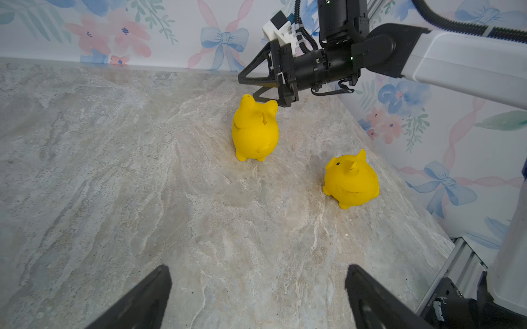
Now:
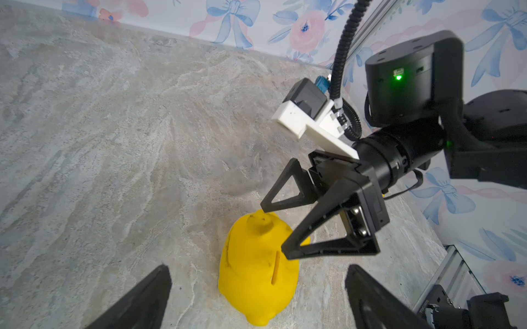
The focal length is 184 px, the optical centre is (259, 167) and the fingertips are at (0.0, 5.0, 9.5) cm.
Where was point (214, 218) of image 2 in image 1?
[219, 228]
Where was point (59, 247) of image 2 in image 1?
[89, 262]
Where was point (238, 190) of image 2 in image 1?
[240, 201]
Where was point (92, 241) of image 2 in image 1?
[115, 256]
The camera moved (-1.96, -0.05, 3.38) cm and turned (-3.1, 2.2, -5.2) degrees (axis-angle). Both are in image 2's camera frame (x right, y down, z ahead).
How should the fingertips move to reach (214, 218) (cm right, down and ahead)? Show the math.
Same point in image 1: (219, 228)
Lens distortion: small
With the camera's turn undone = (219, 228) rotated by (3.1, -2.2, 5.2) degrees = (207, 214)
Parallax in x = 207 - 214 = -7 px, too small to triangulate
Depth by eye: about 29.0 cm
Right of the camera: about -7.1 cm
Down from the camera: about 7.5 cm
From the fingertips = (right, down, depth) - fingertips = (-7.1, 7.5, 29.0) - (0.0, 5.0, 9.5) = (-7.1, 2.5, 19.5) cm
Between the fingers? no
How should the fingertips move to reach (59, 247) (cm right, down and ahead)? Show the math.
Same point in image 1: (89, 262)
Lens distortion: small
With the camera's turn undone = (89, 262) rotated by (3.1, -2.2, 5.2) degrees = (72, 237)
Parallax in x = 72 - 59 = 13 px
Pixels from centre = 72 - 259 = -187 px
Depth = (focal length * move right - pixels from centre * move ahead) / parallax = (184 * (-1.96) - (-187) * 3.38) / 13 = (-360.64 - (-632.06)) / 13 = 271.42 / 13 = 20.9 cm
Right of the camera: about -22.8 cm
Down from the camera: about 8.4 cm
From the fingertips = (right, down, depth) - fingertips = (-22.8, 8.4, 20.9) - (0.0, 5.0, 9.5) = (-22.8, 3.4, 11.4) cm
Between the fingers? no
